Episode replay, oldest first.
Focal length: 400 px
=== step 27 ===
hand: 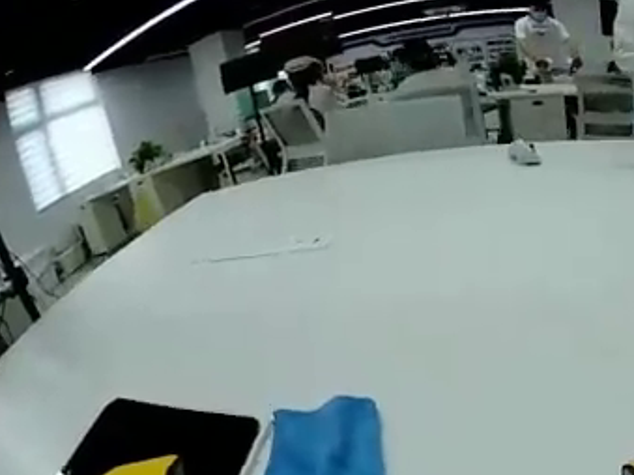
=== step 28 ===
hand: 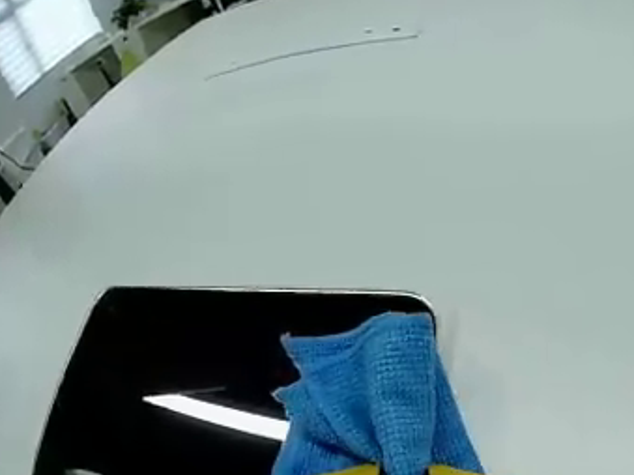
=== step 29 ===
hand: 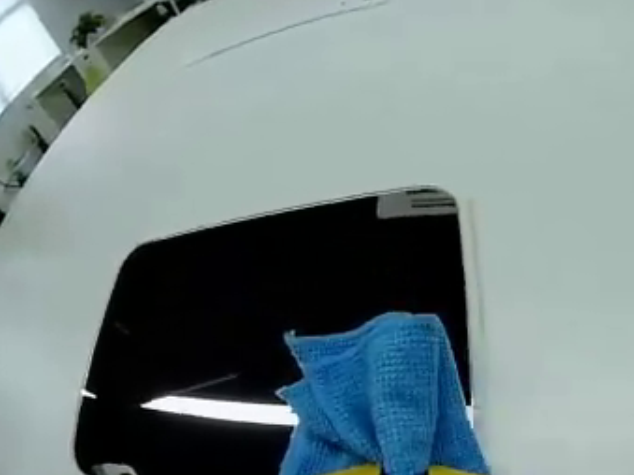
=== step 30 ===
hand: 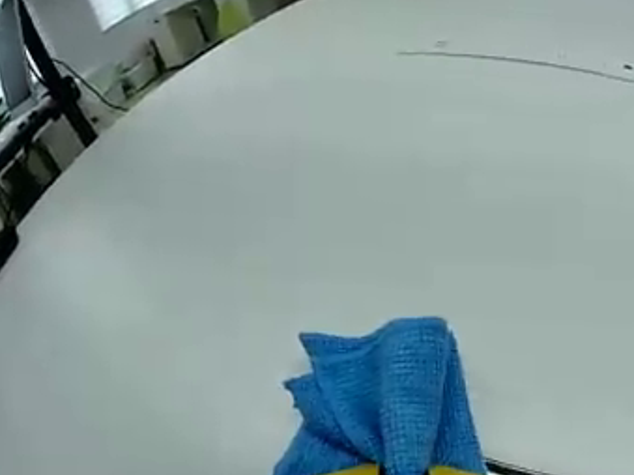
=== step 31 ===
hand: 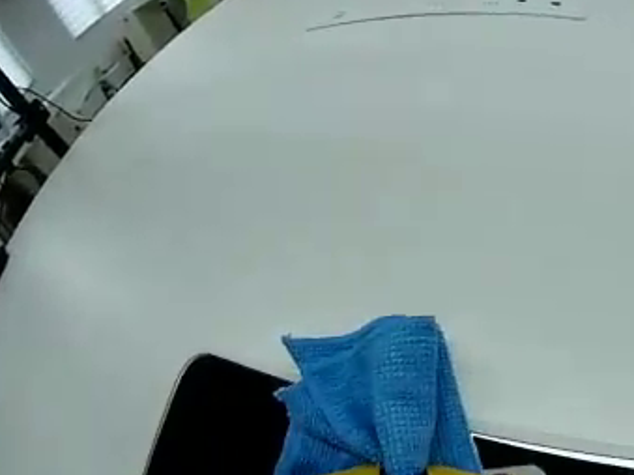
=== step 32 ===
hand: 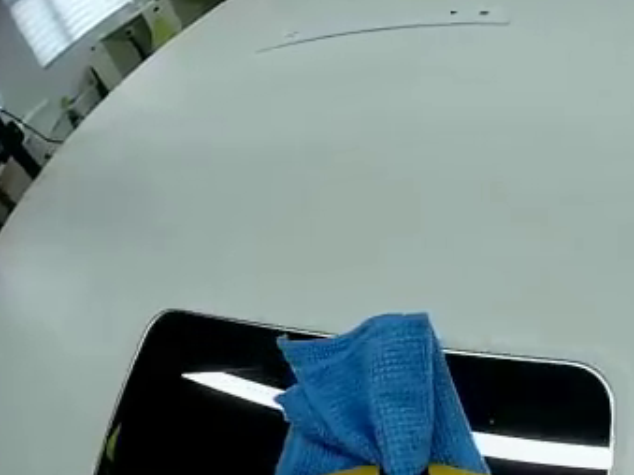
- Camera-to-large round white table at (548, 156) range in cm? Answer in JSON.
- {"estimate_cm": 19.2}
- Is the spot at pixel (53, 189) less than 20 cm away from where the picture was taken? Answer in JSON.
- {"estimate": false}
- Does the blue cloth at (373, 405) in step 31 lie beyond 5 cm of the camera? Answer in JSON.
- {"estimate": true}
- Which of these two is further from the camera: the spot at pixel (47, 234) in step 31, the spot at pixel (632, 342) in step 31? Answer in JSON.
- {"estimate": "spot at pixel (47, 234) in step 31"}
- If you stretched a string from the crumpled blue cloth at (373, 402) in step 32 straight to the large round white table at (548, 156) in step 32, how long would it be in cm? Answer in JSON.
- {"estimate_cm": 17.4}
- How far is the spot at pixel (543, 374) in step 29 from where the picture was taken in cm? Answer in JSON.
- {"estimate_cm": 12.2}
